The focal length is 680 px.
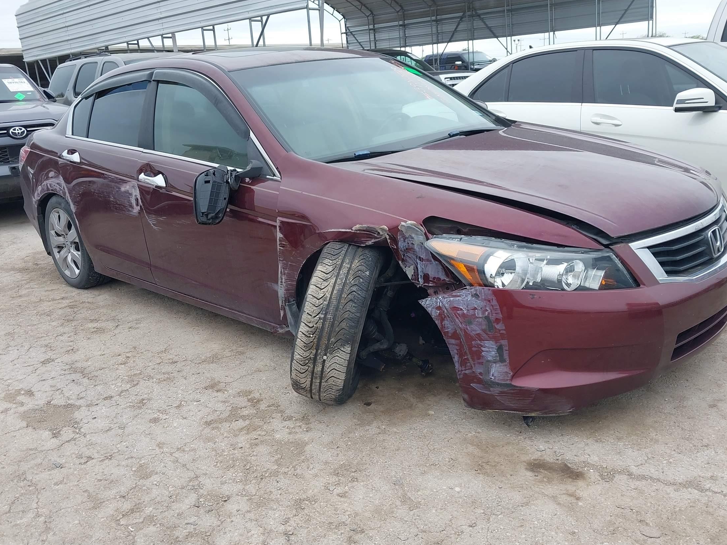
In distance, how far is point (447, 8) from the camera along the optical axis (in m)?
20.6

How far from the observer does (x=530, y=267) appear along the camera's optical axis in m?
2.47

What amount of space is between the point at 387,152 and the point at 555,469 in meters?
1.66

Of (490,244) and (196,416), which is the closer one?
(490,244)

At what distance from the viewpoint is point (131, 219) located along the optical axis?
407cm

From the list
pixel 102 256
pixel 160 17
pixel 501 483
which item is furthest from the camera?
pixel 160 17

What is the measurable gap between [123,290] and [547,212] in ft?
11.7

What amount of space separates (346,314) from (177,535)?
1.04 m

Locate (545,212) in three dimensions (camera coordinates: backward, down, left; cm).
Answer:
(-255, -23, -69)

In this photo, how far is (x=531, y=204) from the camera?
256cm

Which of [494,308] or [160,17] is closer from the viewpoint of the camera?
[494,308]

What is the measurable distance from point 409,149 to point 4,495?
2.32 meters

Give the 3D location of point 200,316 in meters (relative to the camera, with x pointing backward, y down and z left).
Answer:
(-4.42, 0.29, 1.06)

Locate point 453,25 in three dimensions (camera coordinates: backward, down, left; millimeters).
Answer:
(-20938, -7603, -2790)

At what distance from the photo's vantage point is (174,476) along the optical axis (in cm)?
269

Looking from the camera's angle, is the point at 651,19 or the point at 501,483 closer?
the point at 501,483

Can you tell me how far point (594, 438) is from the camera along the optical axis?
2684 mm

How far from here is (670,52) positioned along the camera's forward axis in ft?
16.9

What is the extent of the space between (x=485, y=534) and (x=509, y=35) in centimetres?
1953

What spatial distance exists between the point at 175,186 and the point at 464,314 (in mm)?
1885

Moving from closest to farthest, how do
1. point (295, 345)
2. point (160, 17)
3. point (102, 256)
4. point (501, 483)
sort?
point (501, 483) → point (295, 345) → point (102, 256) → point (160, 17)

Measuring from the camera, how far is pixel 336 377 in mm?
2919

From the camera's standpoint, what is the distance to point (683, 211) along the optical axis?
2738 millimetres
